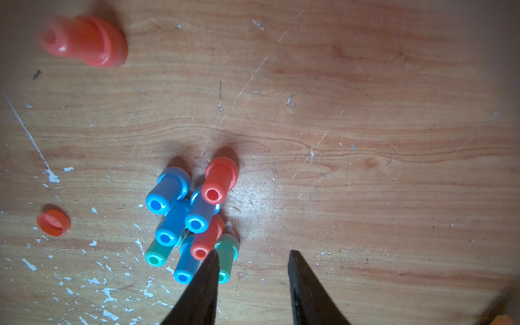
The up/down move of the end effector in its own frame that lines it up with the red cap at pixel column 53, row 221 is 5 cm down.
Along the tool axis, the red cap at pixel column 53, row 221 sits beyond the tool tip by 7 cm.
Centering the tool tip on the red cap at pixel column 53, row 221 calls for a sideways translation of 20 cm left.
